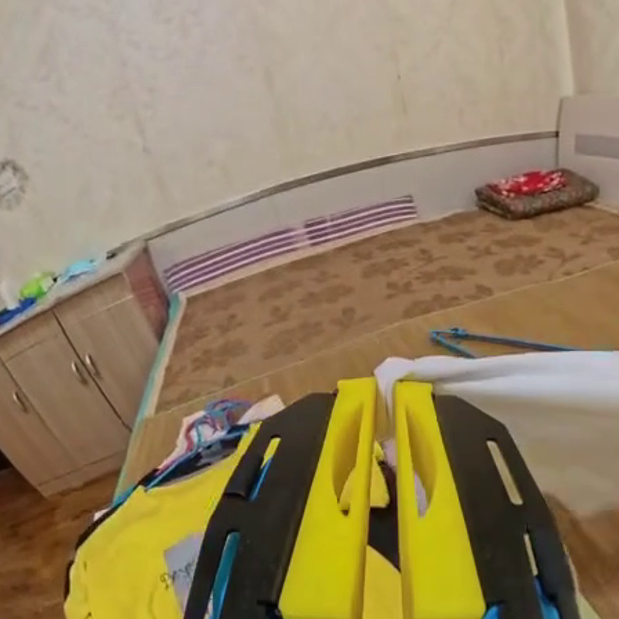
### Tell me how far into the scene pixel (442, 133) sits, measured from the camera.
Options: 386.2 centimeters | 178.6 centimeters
178.6 centimeters

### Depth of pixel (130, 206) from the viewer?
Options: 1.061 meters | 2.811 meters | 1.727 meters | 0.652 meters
1.727 meters

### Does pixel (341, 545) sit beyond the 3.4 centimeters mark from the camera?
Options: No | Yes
Yes

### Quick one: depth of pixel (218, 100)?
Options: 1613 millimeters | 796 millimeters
1613 millimeters

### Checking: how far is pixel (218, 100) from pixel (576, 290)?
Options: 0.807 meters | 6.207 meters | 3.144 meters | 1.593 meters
1.593 meters

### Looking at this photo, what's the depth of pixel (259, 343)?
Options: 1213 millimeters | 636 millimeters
1213 millimeters

